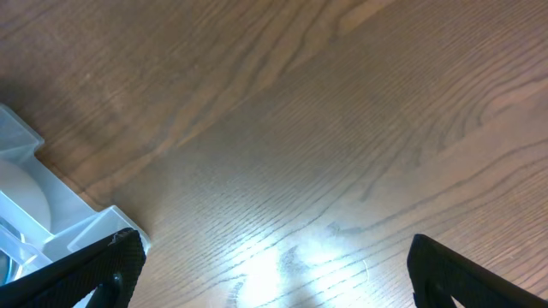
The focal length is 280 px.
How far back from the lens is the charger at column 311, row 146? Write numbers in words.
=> no charger in view
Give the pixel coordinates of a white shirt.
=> not in frame
